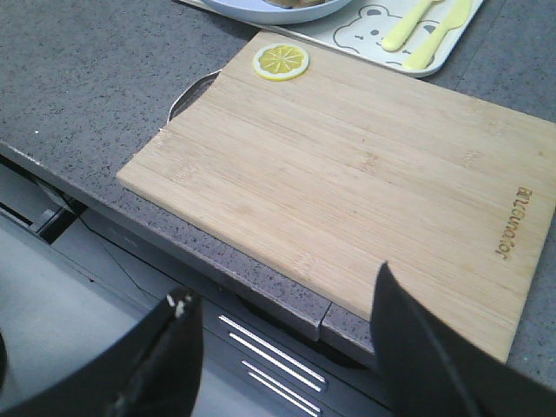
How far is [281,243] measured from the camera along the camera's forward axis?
1.073 ft

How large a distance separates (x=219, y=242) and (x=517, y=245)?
223mm

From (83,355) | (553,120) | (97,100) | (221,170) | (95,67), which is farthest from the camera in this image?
(83,355)

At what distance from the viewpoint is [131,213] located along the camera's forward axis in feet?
1.214

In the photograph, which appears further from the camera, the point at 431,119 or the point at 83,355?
the point at 83,355

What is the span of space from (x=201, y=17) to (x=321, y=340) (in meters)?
0.403

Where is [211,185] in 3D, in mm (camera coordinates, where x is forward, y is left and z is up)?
(362, 54, 11)

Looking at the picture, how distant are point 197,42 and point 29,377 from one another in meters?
1.042

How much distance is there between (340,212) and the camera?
339mm

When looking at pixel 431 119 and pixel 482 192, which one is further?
pixel 431 119

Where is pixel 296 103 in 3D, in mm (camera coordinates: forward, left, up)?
(411, -21, 91)

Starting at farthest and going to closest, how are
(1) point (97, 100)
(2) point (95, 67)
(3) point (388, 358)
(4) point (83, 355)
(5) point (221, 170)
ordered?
(4) point (83, 355) > (2) point (95, 67) > (1) point (97, 100) > (5) point (221, 170) > (3) point (388, 358)

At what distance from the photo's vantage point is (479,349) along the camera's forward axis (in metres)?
0.079

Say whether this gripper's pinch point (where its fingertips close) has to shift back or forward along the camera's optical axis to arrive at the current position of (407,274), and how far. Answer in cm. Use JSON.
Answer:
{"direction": "forward", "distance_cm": 19.1}

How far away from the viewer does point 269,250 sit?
12.77 inches

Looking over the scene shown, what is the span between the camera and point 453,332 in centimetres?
8.6

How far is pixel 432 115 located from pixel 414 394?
34.7 cm

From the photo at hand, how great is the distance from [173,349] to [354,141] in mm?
315

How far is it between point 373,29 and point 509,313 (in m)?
0.339

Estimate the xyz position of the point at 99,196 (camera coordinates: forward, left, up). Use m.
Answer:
(0.383, 0.157, 0.001)

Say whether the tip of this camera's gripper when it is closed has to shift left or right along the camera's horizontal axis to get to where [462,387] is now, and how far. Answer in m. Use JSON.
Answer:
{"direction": "right", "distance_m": 0.026}

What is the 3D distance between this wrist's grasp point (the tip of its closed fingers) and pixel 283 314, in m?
0.211

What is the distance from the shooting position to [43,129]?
0.435m

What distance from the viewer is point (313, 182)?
0.358 metres

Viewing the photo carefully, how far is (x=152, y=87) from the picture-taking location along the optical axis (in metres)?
0.462

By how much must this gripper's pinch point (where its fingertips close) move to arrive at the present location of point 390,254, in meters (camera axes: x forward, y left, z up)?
(0.200, -0.082, -0.009)

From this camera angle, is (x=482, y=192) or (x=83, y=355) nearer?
(x=482, y=192)
